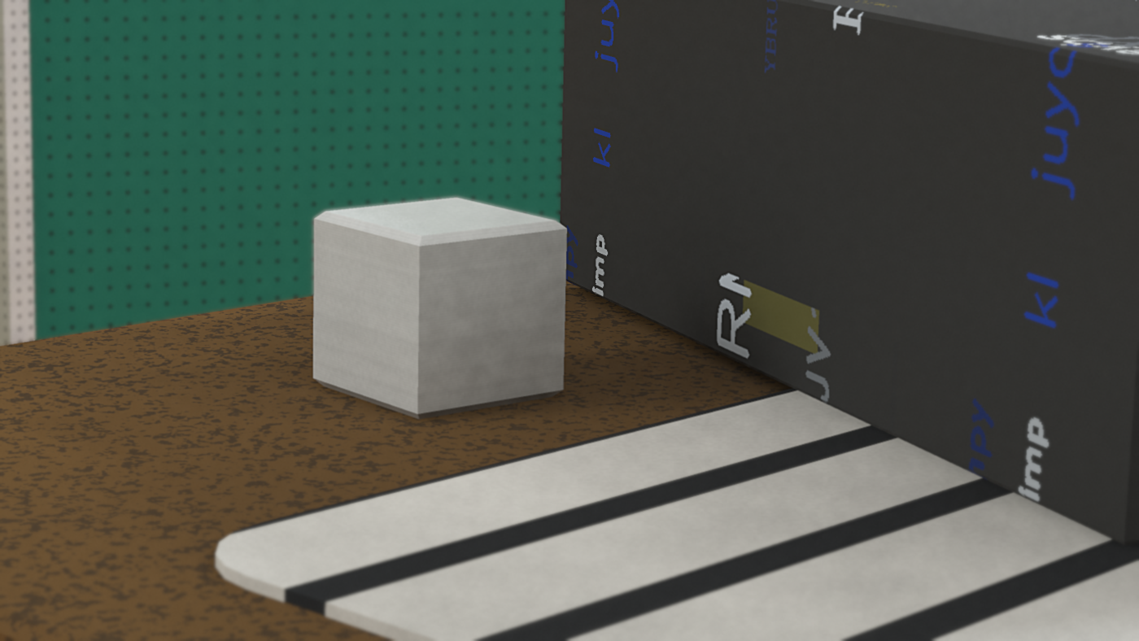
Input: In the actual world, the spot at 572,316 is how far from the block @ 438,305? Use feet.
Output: 0.3
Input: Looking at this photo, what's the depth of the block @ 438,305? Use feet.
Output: 1.3
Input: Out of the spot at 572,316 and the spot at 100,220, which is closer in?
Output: spot at 572,316
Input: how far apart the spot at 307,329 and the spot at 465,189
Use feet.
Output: 9.8
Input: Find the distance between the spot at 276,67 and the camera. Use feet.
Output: 10.9
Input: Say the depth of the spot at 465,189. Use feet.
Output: 11.3
